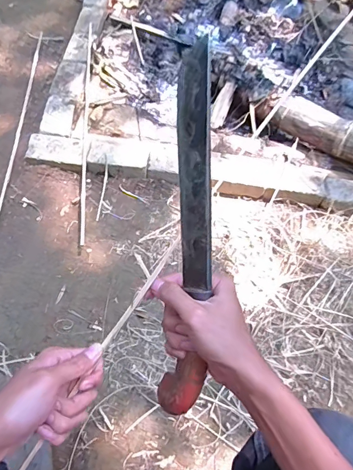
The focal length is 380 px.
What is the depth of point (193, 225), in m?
0.340
